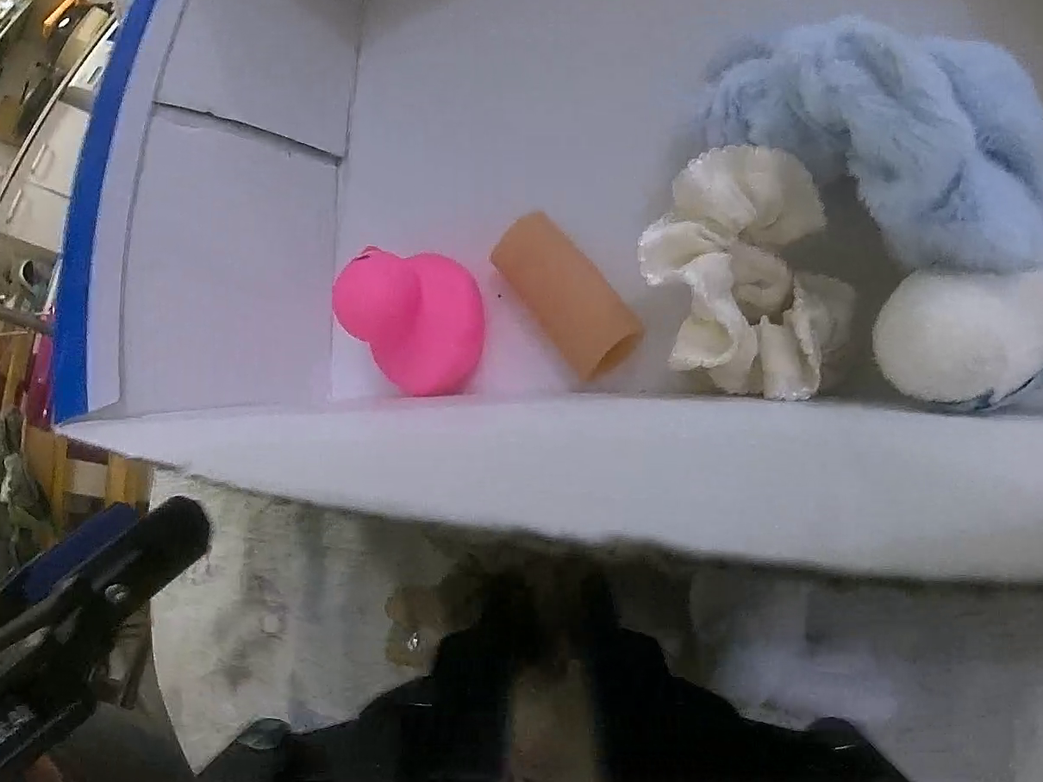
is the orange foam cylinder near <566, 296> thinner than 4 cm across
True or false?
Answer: True
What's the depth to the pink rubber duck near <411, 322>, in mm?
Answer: 149 mm
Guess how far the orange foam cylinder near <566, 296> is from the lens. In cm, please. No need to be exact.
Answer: 14 cm
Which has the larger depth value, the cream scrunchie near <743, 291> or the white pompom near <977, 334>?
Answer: The cream scrunchie
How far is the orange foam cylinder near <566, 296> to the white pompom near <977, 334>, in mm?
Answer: 103 mm
